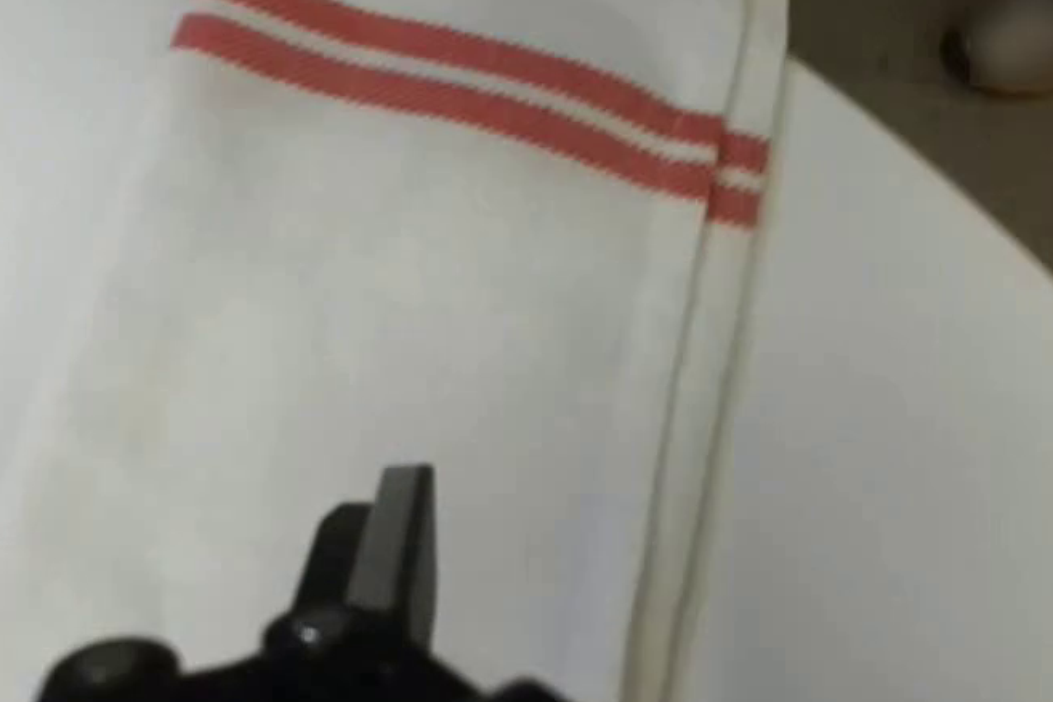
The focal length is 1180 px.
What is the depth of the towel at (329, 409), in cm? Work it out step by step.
Physical size ~ 14.2 cm
Edge pixels: (68, 348), (703, 498)
Size in pixels = sqrt((703 - 68)**2 + (498 - 348)**2) = 652 px
Depth = focal length * physical size / size in pixels = 1180 * 14.2 / 652 = 25.7 cm
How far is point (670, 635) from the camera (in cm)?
24.9
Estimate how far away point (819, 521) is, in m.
0.261
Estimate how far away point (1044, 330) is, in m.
0.279
